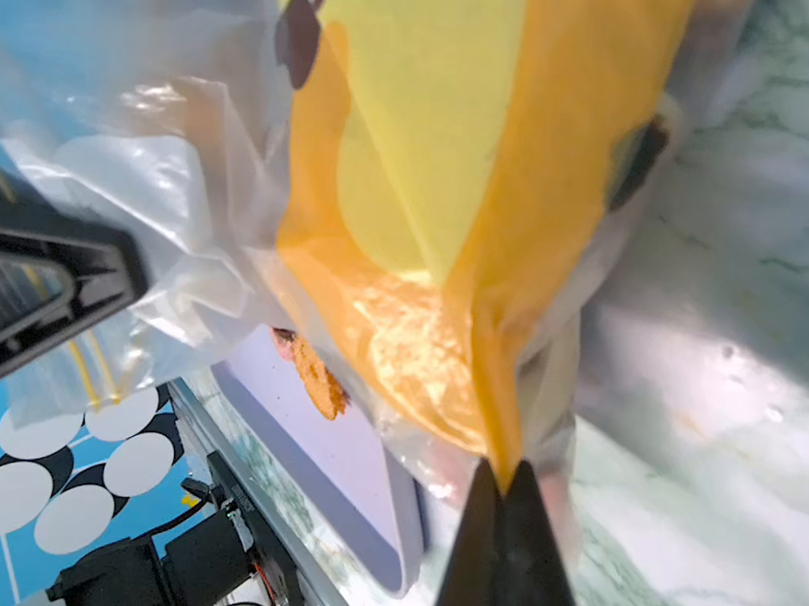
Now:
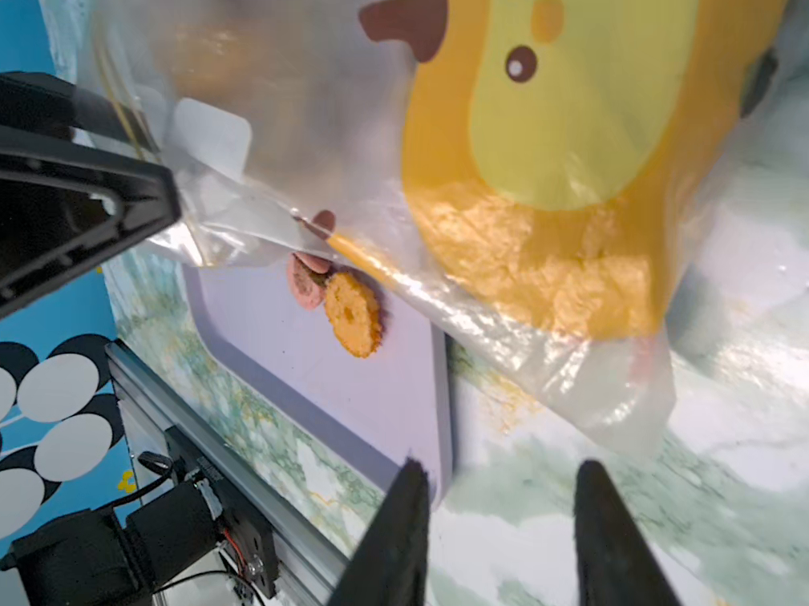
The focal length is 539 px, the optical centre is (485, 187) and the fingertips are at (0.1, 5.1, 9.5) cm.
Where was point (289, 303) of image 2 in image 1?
[273, 351]
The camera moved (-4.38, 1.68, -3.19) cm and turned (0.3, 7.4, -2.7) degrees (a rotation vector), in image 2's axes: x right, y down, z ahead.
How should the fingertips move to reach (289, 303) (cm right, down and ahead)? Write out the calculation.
In image 1: (273, 351)
Lens distortion: small
Without the rotation = (273, 351) rotated by (-0.3, -7.4, 2.7) degrees = (179, 352)
Parallax in x = 179 - 289 = -110 px
Pixels from centre = 179 - 485 = -306 px
Depth = (focal length × move right - pixels from centre × move ahead) / parallax = (539 × (-4.38) - (-306) × (-3.19)) / (-110) = (-2360.82 - 976.14) / (-110) = -3336.96 / (-110) = 30.3 cm
Right of the camera ≈ -11.1 cm
Down from the camera ≈ 6.2 cm
From the fingertips = (right, down, depth) - fingertips = (-11.1, 6.2, 30.3) - (0.1, 5.1, 9.5) = (-11.2, 1.1, 20.8) cm
Between the fingers? no
